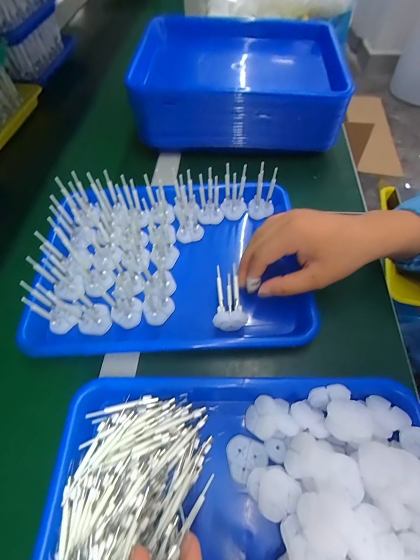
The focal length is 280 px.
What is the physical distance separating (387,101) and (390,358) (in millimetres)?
2082

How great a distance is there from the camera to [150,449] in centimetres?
25.0

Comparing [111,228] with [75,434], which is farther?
[111,228]

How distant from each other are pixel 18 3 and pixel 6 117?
0.832 feet

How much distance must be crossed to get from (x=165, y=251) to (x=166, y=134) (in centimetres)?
21.3

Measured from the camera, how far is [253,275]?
1.006ft

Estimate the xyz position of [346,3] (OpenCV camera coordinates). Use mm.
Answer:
(334, -674, 675)

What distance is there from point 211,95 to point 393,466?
1.548 ft

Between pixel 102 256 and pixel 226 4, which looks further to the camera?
pixel 226 4

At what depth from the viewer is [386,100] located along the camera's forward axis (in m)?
1.779

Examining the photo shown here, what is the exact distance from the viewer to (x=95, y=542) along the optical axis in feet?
0.712

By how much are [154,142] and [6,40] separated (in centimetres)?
38.9

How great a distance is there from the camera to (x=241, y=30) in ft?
1.693

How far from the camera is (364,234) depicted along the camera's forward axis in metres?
0.276

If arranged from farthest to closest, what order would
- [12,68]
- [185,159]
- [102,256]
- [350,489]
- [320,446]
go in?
[12,68] > [185,159] > [102,256] > [320,446] > [350,489]

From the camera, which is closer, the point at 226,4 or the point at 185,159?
the point at 185,159

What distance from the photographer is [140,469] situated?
0.242m

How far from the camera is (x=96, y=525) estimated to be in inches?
8.83

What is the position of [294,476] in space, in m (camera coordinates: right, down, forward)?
(0.072, 0.166, 0.234)

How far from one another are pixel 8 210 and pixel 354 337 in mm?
803

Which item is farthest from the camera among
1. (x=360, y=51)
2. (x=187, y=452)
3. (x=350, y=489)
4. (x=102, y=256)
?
(x=360, y=51)

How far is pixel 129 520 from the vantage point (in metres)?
0.226

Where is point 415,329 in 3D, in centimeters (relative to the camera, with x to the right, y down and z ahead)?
(27.8, 6.8, 37.4)
